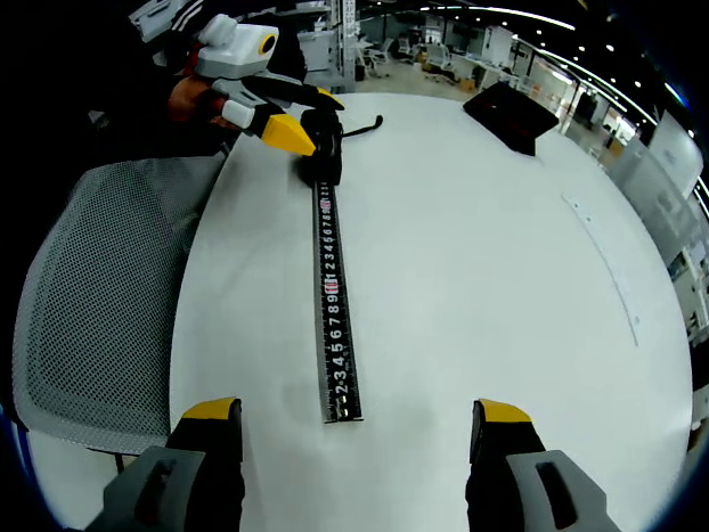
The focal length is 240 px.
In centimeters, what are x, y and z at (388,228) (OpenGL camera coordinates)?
(3.3, 3.7, -23.5)

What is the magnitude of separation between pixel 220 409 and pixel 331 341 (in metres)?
0.092

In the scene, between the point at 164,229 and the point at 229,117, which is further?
the point at 164,229

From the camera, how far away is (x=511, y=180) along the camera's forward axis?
296 millimetres

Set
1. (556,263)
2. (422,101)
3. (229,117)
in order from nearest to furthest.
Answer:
(229,117)
(556,263)
(422,101)

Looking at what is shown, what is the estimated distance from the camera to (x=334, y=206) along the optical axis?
24.0 cm

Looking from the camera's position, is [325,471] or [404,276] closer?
[325,471]

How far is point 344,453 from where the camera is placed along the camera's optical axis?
0.129 metres

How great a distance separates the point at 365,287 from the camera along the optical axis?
0.654 feet

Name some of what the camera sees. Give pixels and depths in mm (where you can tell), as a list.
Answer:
- grey mesh chair (97,289)
- case (323,137): 243 mm

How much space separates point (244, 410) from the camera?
14.3 centimetres

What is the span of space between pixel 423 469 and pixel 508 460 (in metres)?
0.103

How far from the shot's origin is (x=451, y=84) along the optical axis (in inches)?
109.88

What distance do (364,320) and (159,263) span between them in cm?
23.5

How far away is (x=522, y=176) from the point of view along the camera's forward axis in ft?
1.011

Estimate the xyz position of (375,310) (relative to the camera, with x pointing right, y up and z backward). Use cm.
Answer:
(1.7, -3.5, -18.8)

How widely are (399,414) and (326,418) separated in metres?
0.051

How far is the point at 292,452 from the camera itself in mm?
128
